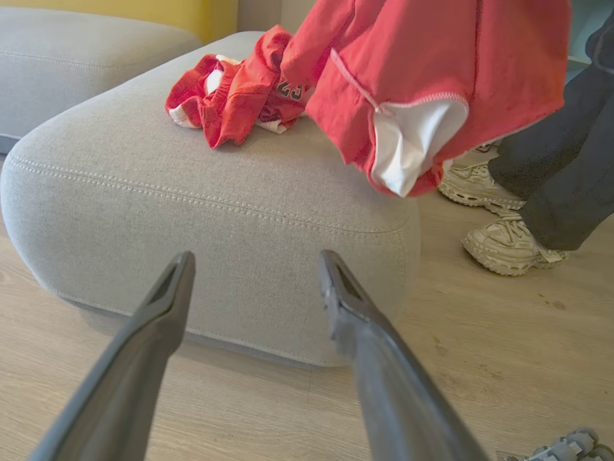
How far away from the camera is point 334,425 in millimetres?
507

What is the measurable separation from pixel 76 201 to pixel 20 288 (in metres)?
0.400

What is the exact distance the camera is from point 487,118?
0.265 m

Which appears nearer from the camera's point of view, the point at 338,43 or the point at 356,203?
the point at 338,43

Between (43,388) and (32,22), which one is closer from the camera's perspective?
(43,388)

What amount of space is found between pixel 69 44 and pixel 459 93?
35.13 inches

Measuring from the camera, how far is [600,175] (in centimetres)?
71.0

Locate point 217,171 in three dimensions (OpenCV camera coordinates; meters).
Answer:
(-0.103, -0.067, 0.348)

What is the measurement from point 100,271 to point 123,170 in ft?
0.486

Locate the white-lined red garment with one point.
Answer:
[422, 82]

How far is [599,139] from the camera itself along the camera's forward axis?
0.707m

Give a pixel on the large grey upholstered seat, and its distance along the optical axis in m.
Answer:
(178, 193), 0.335 m

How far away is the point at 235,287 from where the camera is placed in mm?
376

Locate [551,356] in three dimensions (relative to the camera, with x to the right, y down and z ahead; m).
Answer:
(0.497, 0.257, 0.695)

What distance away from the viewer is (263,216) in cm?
33.7

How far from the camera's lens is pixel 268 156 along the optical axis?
0.372 meters

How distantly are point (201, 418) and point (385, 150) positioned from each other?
468 millimetres

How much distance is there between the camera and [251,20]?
120.9cm

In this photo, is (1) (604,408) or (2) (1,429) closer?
(2) (1,429)

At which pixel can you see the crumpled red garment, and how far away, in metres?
[233,106], 0.348 metres
